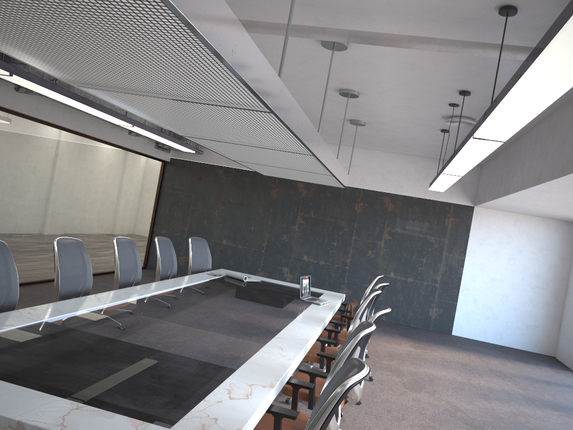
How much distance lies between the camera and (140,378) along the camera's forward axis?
2565mm

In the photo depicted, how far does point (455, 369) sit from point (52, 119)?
6784 mm

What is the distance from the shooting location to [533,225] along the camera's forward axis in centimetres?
946

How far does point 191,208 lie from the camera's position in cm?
1090

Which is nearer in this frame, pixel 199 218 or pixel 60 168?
pixel 60 168

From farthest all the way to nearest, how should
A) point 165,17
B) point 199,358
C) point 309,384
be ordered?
point 309,384, point 199,358, point 165,17

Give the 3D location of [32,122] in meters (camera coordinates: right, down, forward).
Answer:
(-3.58, -1.30, 7.01)

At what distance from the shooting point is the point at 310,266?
10.3 metres

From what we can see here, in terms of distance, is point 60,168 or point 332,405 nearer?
point 332,405

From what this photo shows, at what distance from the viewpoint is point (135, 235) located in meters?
10.4

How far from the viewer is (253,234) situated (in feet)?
34.7

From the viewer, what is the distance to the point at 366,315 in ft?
19.2

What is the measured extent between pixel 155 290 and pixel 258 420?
2.74m

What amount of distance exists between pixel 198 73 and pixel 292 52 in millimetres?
2821

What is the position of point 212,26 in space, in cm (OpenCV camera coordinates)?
(-28, -70, 185)

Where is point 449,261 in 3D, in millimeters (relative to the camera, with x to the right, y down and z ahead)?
(3205, 918, 9751)

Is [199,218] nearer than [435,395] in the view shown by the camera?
No

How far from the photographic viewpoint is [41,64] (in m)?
2.83

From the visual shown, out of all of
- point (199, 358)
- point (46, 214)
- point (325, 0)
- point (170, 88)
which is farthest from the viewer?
point (46, 214)

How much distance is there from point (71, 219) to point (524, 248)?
8.22m

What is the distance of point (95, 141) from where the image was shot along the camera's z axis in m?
8.49

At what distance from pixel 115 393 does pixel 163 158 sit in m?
8.87

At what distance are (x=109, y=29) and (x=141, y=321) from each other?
233cm
